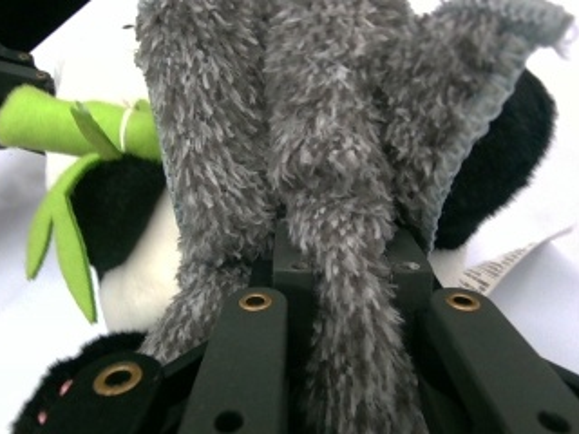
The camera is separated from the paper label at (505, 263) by 16.8 cm.
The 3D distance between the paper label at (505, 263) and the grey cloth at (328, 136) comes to 12.5 cm.
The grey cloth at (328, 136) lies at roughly 8.5 cm from the camera.
